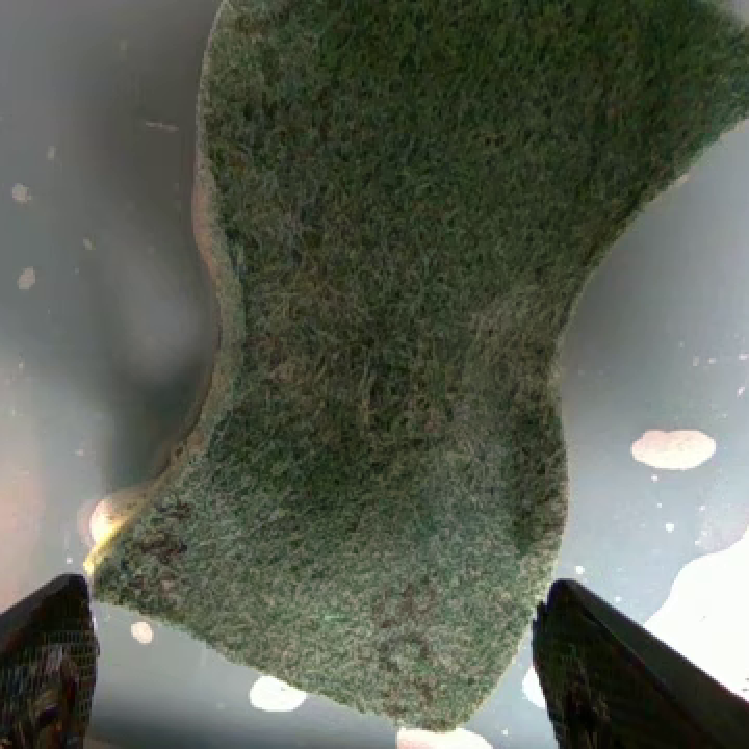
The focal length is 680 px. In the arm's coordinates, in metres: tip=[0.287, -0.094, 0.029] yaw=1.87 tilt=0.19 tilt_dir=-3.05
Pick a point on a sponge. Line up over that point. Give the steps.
Sponge: pixel (417, 313)
Where the gripper would land: (309, 591)
Gap right in the picture ≈ 0.014 m
Gap up in the picture ≈ 0.042 m
Picture right, in the arm's axes = (cos(yaw), sin(yaw)) = (cos(1.87), sin(1.87)) = (-0.295, 0.956)
Picture up, in the arm's axes = (-sin(yaw), cos(yaw)) = (-0.956, -0.295)
Move = gap right × picture right + gap up × picture up = 0.014 × (-0.295, 0.956) + 0.042 × (-0.956, -0.295) = (-0.044, 0.001) m
New position = tip + move = (0.287, -0.094) + (-0.044, 0.001) = (0.243, -0.093) m
Distance to move = √((-0.044)² + 0.001²) = 0.044 m
Lined up to begin with (within 0.02 m)? 0.044 ≥ 0.02, so no
